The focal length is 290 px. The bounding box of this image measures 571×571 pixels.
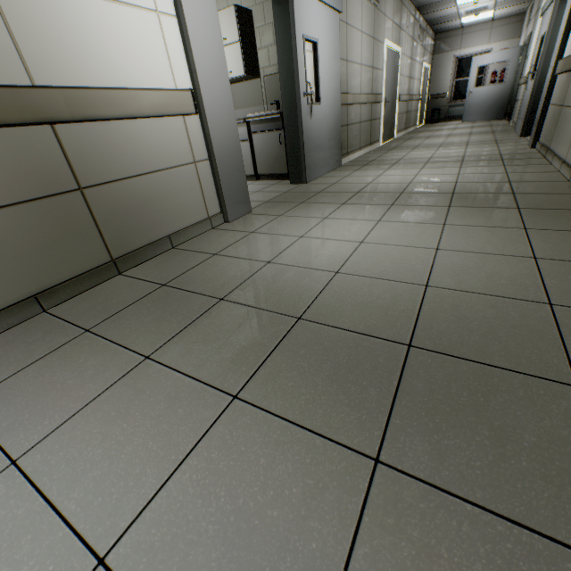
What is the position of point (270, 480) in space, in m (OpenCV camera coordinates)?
(-0.04, 0.53, 0.77)

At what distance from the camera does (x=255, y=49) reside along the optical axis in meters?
4.41

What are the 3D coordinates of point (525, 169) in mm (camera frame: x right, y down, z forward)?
(2948, -1433, 3514)

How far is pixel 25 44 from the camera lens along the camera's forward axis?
1.49 metres

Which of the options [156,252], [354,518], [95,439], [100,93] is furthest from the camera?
[156,252]

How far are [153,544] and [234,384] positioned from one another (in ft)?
1.58

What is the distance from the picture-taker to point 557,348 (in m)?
1.05

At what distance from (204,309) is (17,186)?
3.99ft

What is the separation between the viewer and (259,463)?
2.67 ft

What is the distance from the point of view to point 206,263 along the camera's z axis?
2.09 meters

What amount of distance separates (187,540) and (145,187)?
218 centimetres

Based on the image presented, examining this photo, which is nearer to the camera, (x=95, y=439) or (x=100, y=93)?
(x=95, y=439)

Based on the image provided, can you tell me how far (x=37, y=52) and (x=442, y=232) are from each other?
270 centimetres

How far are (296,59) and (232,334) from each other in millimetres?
3717

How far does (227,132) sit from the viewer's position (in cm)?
269

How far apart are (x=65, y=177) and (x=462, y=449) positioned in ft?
7.65

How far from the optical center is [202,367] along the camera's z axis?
1175mm

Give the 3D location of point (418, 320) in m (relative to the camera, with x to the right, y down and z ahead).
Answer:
(0.60, 0.16, 1.27)

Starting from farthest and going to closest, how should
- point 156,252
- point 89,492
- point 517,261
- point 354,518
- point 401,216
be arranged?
point 401,216 > point 156,252 > point 517,261 > point 89,492 > point 354,518

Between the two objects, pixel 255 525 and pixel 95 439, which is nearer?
pixel 255 525

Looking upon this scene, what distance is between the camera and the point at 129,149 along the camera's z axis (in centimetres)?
203

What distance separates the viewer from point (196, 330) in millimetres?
1397
